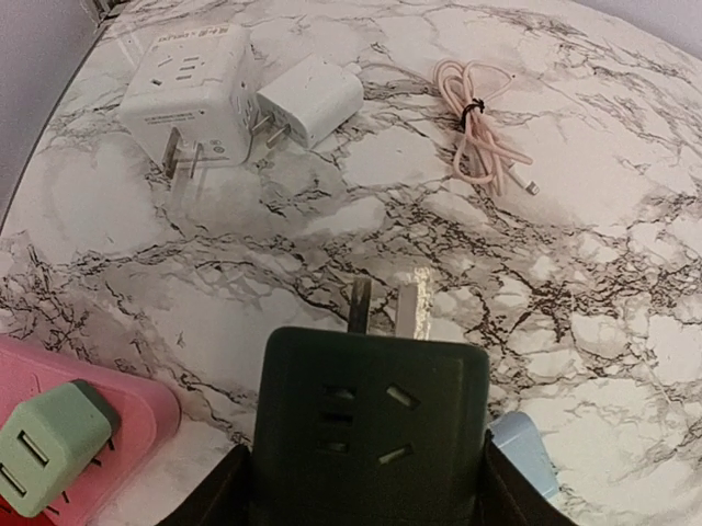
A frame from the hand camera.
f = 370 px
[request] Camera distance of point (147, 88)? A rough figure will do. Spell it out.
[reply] Fourteen centimetres.
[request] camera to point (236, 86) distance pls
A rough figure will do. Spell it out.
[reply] Fifteen centimetres.
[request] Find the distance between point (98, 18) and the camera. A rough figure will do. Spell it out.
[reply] Twenty-nine centimetres.
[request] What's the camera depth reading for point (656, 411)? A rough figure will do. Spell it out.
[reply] Fifteen centimetres.
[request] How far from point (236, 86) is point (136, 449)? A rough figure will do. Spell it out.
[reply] Sixteen centimetres.
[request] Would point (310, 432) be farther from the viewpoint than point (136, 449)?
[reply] No.
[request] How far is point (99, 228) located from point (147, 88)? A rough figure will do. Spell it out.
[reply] Nine centimetres.
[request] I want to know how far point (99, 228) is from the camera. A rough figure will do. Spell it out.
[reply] Eighteen centimetres.
